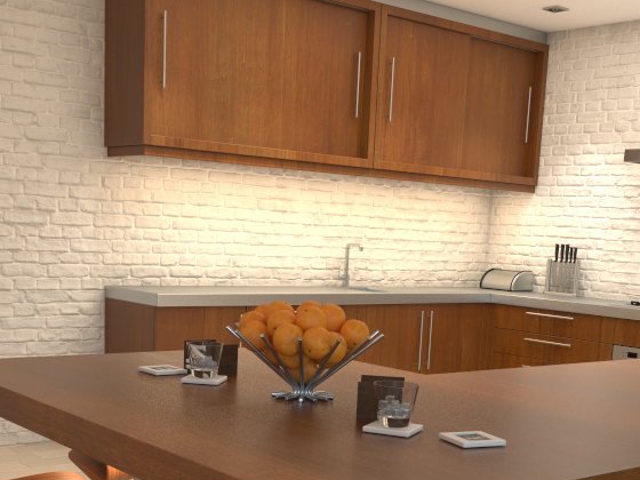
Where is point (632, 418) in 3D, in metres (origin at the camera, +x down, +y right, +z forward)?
(0.40, 0.71, 2.22)

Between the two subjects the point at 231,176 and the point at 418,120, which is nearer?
the point at 231,176

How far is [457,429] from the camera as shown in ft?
6.58

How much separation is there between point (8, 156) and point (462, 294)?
3.13 m

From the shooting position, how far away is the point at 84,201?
19.3ft

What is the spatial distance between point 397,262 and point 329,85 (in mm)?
1550

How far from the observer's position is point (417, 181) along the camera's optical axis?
22.8 feet

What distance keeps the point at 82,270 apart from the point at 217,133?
1.11 metres

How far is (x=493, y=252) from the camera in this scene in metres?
8.01

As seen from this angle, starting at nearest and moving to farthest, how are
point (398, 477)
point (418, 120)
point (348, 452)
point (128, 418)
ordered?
1. point (398, 477)
2. point (348, 452)
3. point (128, 418)
4. point (418, 120)

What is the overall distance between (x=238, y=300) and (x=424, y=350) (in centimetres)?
161

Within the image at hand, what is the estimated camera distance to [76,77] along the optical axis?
5850mm

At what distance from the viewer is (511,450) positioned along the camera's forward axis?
5.96ft

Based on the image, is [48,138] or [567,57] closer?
[48,138]

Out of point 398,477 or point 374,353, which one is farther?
point 374,353

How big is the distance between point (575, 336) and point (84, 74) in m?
3.47

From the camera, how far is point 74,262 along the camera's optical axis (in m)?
5.86

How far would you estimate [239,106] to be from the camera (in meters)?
6.03

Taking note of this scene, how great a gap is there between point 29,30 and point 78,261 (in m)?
1.25

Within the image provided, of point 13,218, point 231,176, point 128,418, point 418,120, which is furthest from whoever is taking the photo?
point 418,120

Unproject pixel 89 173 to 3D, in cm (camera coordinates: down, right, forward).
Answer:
(-37, -132, 591)

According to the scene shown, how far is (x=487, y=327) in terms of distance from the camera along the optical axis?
284 inches

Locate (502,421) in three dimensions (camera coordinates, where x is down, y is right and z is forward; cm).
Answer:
(39, 40, 212)
